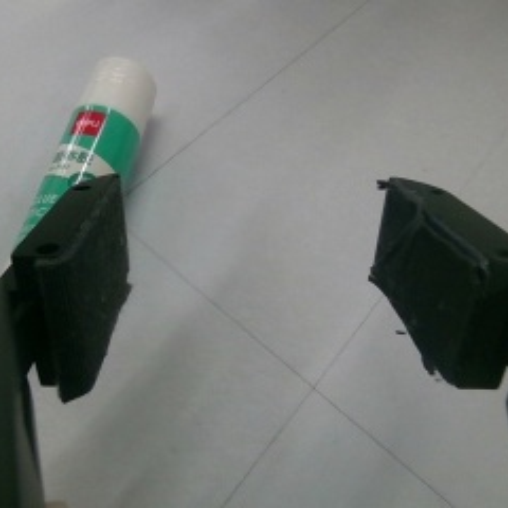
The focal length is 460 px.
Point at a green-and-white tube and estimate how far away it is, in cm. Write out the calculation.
Location: (111, 113)
Endpoints: (59, 143), (128, 174)
Span in the image = sqrt((128 - 59)^2 + (174 - 143)^2) = 76 px
Physical span ≈ 2.4 cm
Depth = focal length * physical span / span in the image = 460 * 2.4 / 76 = 14.5 cm
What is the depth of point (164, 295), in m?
0.151
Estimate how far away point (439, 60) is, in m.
0.215
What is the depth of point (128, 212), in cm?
16.6
